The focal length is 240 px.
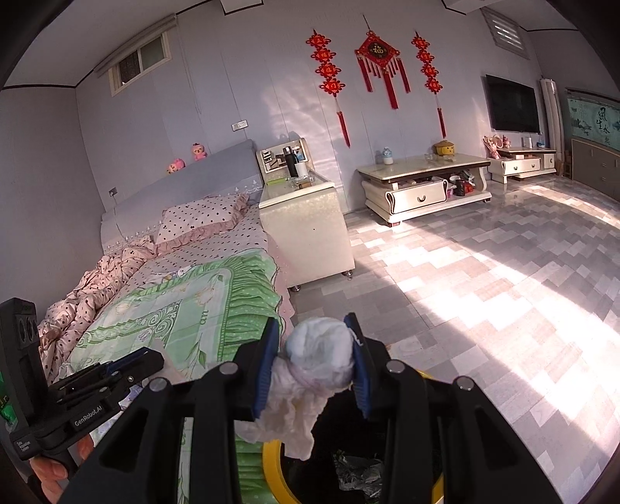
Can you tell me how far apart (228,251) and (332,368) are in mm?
1218

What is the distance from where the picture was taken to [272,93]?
189.4 cm

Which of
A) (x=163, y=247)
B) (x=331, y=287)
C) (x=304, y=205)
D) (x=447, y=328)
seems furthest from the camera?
(x=163, y=247)

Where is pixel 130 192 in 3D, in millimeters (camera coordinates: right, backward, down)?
(-2087, -2088, -840)

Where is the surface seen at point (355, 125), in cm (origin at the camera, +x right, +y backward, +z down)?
(47.7, -214.0, -143.7)

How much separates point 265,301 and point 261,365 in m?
0.602

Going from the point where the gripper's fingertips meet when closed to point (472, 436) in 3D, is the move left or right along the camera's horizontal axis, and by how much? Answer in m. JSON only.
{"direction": "right", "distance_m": 0.046}

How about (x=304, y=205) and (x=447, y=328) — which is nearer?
(x=447, y=328)

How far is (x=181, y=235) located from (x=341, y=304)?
129.2cm

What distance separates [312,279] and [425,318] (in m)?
0.736

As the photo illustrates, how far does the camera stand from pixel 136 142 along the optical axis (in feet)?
6.084

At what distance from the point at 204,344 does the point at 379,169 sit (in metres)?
2.121

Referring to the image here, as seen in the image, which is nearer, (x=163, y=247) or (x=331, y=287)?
(x=331, y=287)

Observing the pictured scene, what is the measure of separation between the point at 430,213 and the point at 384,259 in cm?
77.9

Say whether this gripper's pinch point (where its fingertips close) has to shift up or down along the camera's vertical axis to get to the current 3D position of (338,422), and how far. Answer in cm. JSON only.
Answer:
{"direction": "down", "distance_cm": 25.9}

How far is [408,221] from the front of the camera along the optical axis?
6.573 feet

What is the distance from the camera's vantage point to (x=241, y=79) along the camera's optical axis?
5.810 ft

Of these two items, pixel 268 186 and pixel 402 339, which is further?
pixel 268 186

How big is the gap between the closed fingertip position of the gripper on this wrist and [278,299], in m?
0.611

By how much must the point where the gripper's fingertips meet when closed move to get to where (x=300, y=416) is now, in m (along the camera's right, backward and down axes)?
(-0.005, 0.035, 0.034)

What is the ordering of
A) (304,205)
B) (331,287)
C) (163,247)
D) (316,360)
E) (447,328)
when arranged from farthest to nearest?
1. (163,247)
2. (331,287)
3. (304,205)
4. (447,328)
5. (316,360)

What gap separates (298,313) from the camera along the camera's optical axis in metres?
1.362

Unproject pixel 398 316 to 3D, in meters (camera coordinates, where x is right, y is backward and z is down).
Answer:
(0.443, -1.115, 0.262)

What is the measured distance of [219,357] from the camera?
47.5 centimetres

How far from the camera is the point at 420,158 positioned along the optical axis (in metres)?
2.164

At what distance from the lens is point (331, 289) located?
4.839ft

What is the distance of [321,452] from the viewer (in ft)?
1.195
